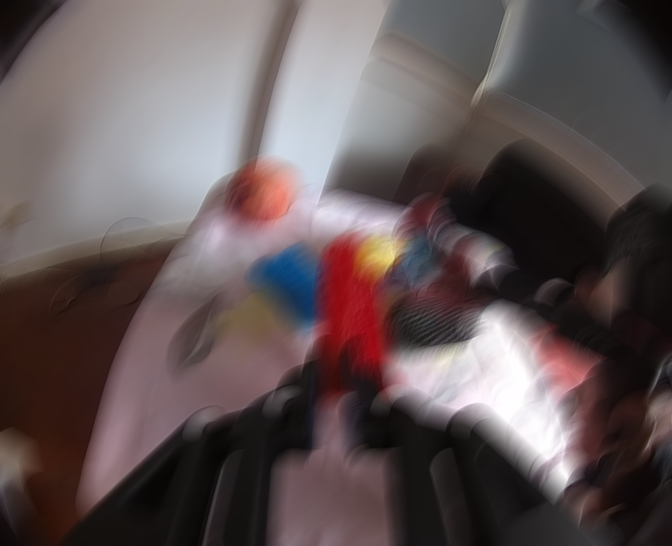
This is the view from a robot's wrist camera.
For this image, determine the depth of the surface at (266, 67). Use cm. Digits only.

57.9

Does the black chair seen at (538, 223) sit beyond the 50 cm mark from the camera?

yes

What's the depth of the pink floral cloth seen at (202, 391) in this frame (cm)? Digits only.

15.3

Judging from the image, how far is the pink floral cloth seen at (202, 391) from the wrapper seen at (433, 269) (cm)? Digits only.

18.3

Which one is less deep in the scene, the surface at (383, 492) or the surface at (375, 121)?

surface at (383, 492)

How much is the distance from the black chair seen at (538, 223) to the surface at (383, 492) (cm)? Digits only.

123.2

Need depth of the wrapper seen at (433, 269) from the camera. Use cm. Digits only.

17.0

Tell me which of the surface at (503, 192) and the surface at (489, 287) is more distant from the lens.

surface at (503, 192)

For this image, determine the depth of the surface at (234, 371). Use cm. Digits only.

17.5

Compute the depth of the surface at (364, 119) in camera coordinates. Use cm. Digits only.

100.3

